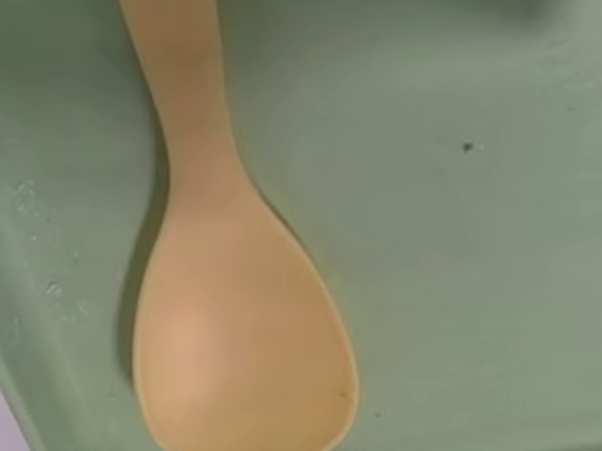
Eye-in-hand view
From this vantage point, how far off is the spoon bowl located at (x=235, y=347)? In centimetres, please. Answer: I'd estimate 17.5 cm.
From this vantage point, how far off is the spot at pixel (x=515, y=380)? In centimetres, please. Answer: I'd estimate 19.4 cm.
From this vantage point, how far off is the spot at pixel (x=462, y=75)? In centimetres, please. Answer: I'd estimate 15.4 cm.
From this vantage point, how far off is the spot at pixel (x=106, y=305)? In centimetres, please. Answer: I'd estimate 17.7 cm.
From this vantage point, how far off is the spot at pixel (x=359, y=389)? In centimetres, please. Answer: I'd estimate 19.3 cm.
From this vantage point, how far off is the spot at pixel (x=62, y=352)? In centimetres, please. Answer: I'd estimate 18.3 cm.
